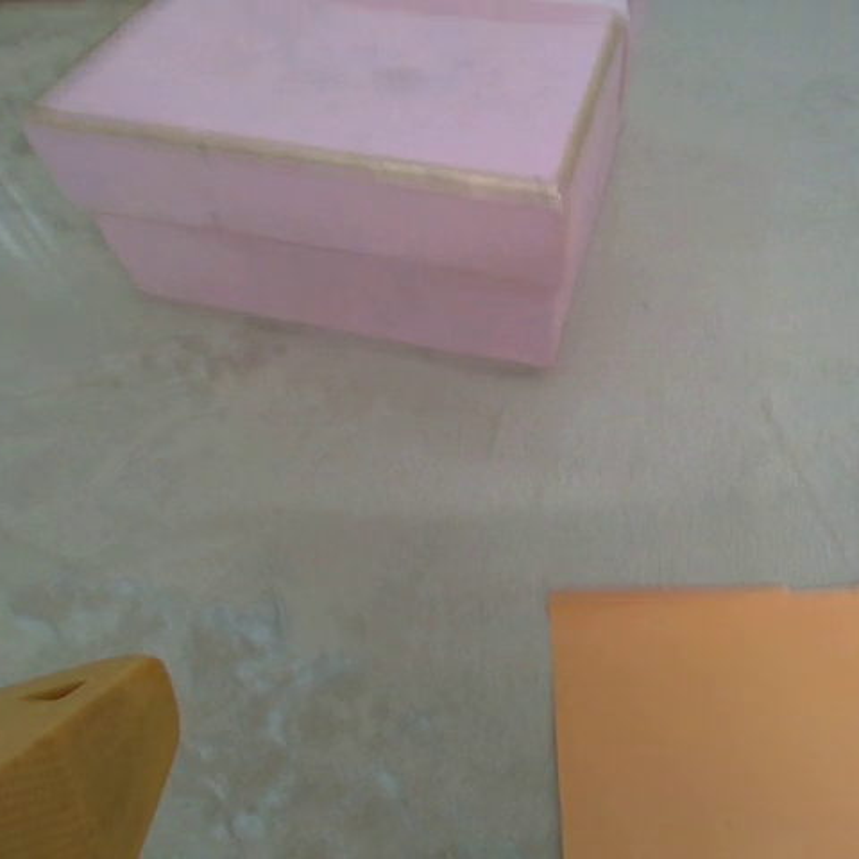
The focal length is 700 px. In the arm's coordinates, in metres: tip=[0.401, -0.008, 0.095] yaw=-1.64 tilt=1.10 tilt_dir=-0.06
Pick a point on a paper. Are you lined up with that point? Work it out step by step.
Paper: pixel (713, 723)
Where the gripper would land, going straight down: (517, 784)
Error right in the image: about 0.046 m
Error up in the image: about 0.012 m
Image right, in the arm's axes = (cos(yaw), sin(yaw)) = (cos(-1.64), sin(-1.64)) = (-0.069, -0.998)
Image up, in the arm's axes = (-sin(yaw), cos(yaw)) = (0.998, -0.069)
Move = error right * image right + error up * image up = 0.046 * (-0.069, -0.998) + 0.012 * (0.998, -0.069) = (0.009, -0.047) m
Target = tip + move = (0.401, -0.008) + (0.009, -0.047) = (0.410, -0.055) m
Length of the move = sqrt(0.009^2 + (-0.047)^2) = 0.048 m
Lined up (within 0.02 m)? 0.048 >= 0.02, so no
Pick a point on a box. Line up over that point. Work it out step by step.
Box: pixel (378, 169)
Where the gripper would land, going straight down: (517, 784)
Error right in the image: about -0.034 m
Error up in the image: about 0.124 m
Image right, in the arm's axes = (cos(yaw), sin(yaw)) = (cos(-1.64), sin(-1.64)) = (-0.069, -0.998)
Image up, in the arm's axes = (-sin(yaw), cos(yaw)) = (0.998, -0.069)
Move = error right * image right + error up * image up = -0.034 * (-0.069, -0.998) + 0.124 * (0.998, -0.069) = (0.126, 0.025) m
Target = tip + move = (0.401, -0.008) + (0.126, 0.025) = (0.527, 0.017) m
Length of the move = sqrt(0.126^2 + 0.025^2) = 0.128 m
Lined up before the move (within 0.02 m)? 0.128 >= 0.02, so no
